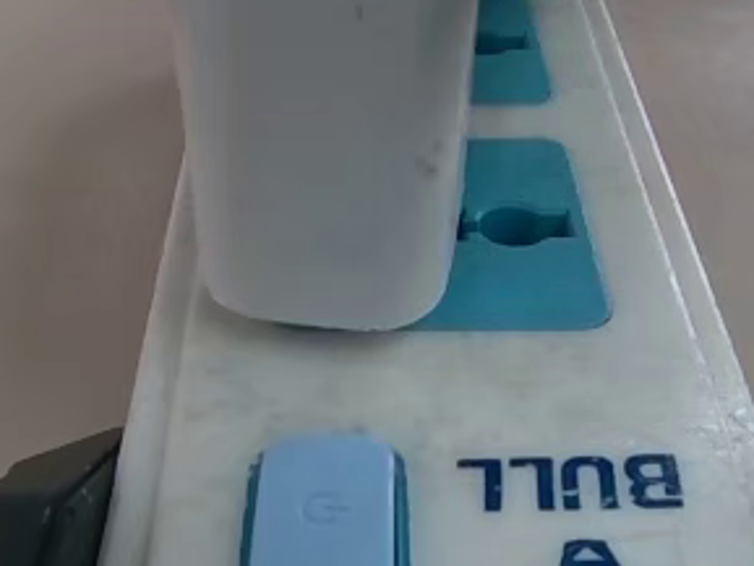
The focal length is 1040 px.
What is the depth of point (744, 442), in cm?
9.0
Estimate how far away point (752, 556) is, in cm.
8.1
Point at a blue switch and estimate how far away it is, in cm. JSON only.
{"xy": [319, 546], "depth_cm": 7.9}
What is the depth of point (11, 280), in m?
0.154
